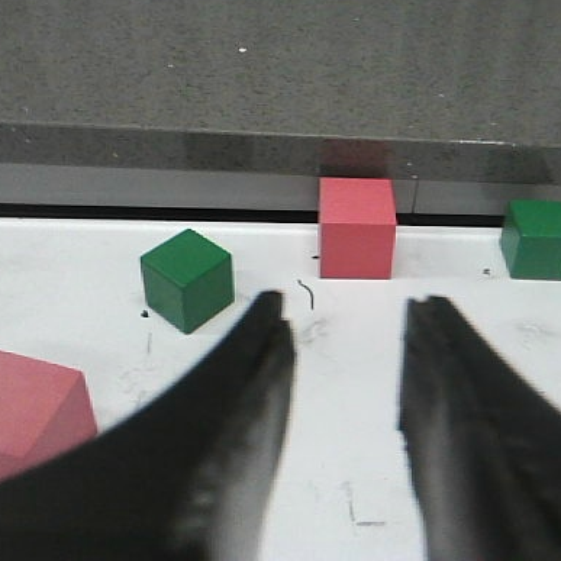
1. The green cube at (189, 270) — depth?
51.0 centimetres
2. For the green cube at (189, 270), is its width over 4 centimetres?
Yes
